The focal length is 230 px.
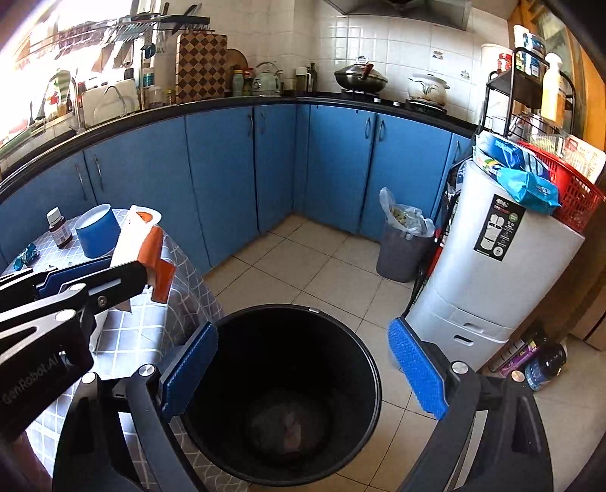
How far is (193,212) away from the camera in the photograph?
0.849 metres

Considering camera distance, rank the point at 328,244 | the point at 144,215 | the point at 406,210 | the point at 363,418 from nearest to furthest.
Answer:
the point at 144,215 → the point at 363,418 → the point at 406,210 → the point at 328,244

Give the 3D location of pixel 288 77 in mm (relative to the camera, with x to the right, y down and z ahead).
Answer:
(-101, -1239, 1249)

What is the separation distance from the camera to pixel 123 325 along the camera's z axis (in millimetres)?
174

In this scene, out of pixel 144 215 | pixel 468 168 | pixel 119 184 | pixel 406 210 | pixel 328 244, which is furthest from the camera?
pixel 328 244

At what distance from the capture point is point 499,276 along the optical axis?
392mm

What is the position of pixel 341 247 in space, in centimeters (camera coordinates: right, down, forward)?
(22.0, -5.6, 131.6)

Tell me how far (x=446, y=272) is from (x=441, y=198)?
0.558m

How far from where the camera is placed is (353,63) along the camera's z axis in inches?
47.41

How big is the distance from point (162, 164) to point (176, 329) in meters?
0.677

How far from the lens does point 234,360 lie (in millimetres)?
322

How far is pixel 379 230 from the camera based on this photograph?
128.3cm

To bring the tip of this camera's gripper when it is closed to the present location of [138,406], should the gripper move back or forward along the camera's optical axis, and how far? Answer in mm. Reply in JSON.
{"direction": "back", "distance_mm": 82}

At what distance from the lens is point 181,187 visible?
753 mm

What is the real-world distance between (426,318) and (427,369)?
2.052 feet

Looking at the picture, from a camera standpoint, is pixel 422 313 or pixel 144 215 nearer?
pixel 144 215

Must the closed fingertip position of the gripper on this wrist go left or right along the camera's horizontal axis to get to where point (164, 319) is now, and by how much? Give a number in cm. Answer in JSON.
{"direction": "left", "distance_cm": 13.3}

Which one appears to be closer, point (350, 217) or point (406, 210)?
point (406, 210)

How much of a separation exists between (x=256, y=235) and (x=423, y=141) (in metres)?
1.014

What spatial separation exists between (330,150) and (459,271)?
96.1cm

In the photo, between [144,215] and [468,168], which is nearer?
[144,215]

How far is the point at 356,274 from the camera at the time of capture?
115.2 cm

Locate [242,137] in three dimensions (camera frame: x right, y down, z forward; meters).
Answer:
(-0.263, -0.530, 0.905)

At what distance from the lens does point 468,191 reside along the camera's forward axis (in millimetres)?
405

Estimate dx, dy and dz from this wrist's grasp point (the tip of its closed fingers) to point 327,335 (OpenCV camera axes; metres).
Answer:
(0.032, 0.066, 0.165)

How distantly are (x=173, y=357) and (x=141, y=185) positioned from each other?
75.9cm

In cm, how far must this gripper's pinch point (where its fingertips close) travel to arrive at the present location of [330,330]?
17.1
